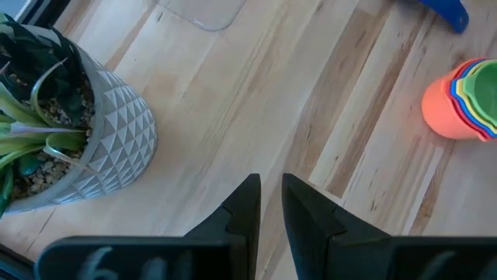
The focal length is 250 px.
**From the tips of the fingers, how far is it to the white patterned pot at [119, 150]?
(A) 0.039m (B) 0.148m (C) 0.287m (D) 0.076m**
B

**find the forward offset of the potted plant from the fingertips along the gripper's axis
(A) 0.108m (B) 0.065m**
B

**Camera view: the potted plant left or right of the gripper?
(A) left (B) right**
A

